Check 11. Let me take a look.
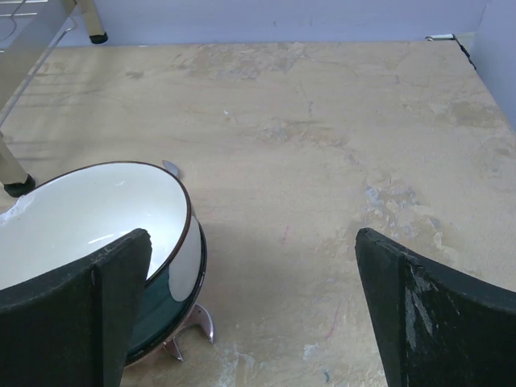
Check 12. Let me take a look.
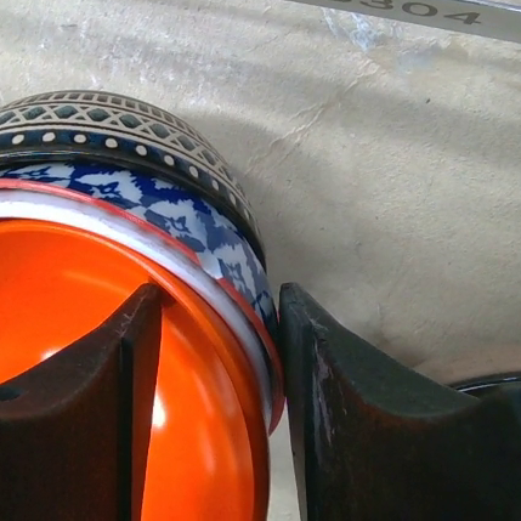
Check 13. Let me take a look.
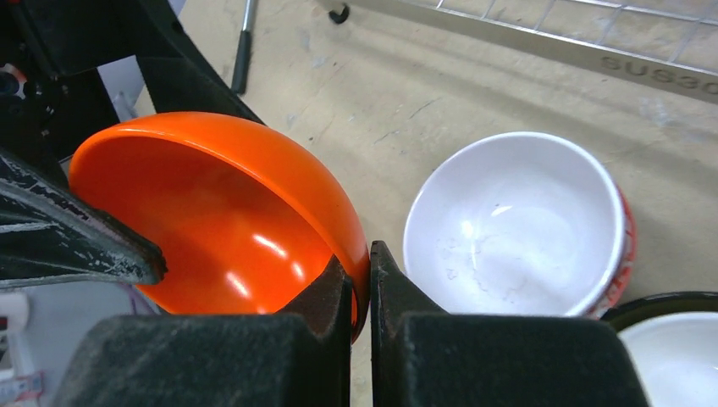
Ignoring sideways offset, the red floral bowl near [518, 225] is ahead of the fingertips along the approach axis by two inches.
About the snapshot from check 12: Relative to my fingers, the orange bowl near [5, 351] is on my left.
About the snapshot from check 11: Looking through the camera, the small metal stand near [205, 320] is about nine inches away.
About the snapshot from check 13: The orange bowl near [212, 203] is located three inches from the end effector's fingertips.
